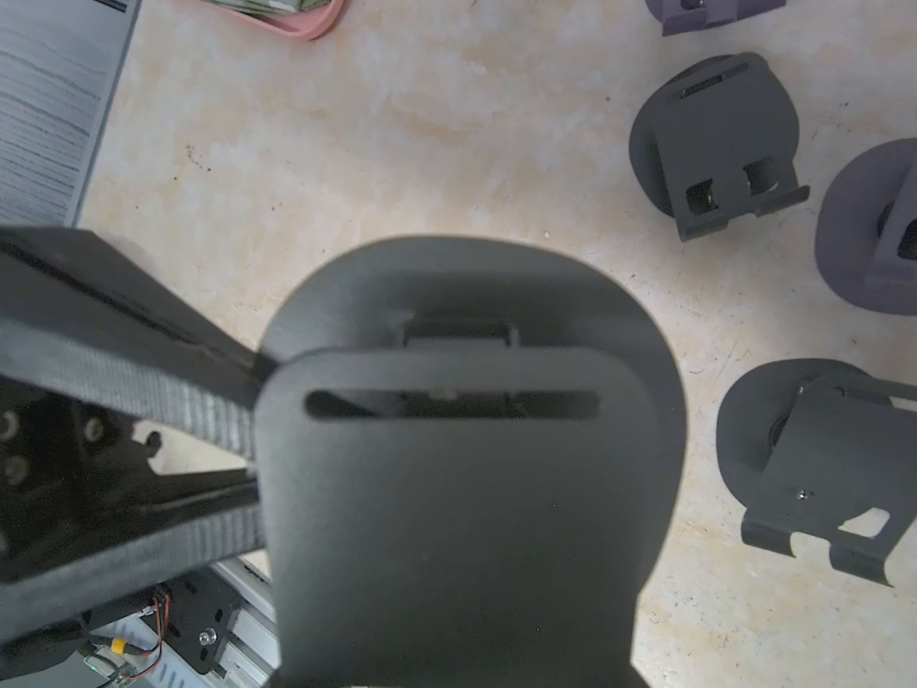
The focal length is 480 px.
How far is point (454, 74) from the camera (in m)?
0.32
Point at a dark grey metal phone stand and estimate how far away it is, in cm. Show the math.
Location: (829, 451)
Endpoints: (815, 535), (863, 372)
Apparent span = √((863 - 815)² + (535 - 372)²) = 170 px
Actual span ≈ 7.5 cm
Depth = focal length × actual span / apparent span = 480 × 7.5 / 170 = 21.2 cm
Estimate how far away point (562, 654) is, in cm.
7.4
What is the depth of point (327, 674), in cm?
7.4
